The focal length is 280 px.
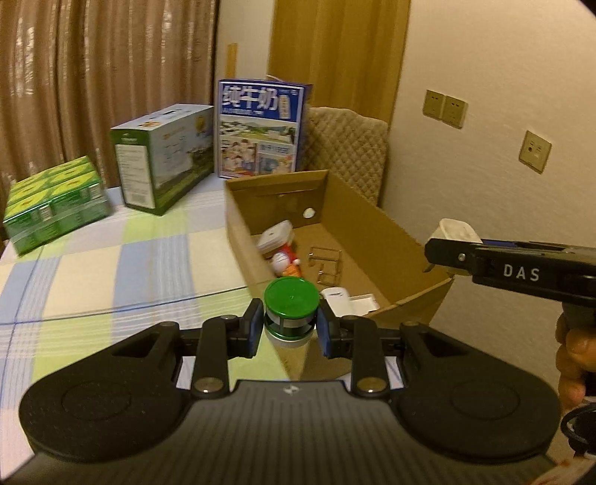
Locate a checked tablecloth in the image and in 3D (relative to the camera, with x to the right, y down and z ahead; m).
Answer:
(111,261), at (-0.345, 0.046, 0.455)

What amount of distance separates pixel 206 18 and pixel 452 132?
1293mm

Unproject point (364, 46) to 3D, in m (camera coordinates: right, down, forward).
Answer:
(0.237, -0.622, 0.731)

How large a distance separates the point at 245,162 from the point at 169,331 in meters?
0.68

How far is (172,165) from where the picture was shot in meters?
0.59

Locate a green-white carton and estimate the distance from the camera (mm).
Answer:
[164,164], 553 mm

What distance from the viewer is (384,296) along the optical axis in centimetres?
45.1

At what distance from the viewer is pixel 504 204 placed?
62.3 cm

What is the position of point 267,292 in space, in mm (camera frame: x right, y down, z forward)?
(-12, 29, 145)

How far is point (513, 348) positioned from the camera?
24.15 inches

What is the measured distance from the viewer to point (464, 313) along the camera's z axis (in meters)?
0.80

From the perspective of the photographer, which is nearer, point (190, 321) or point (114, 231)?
point (190, 321)

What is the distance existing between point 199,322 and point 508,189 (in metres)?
0.82

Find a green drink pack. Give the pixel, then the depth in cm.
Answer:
[56,203], 44.1 cm

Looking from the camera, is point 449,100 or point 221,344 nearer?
point 221,344

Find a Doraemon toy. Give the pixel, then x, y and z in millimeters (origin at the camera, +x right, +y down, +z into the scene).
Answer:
(284, 261), at (-10, 38, 449)

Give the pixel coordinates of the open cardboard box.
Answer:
(387, 220)

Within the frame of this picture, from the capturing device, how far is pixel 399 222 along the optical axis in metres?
1.04

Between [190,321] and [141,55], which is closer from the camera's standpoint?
[190,321]

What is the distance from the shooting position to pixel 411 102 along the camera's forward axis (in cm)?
84.6

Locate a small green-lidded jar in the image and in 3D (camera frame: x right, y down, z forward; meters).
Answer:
(291,303), at (0.000, 0.033, 0.139)

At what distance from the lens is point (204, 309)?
1.329ft

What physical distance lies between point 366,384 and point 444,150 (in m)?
0.92
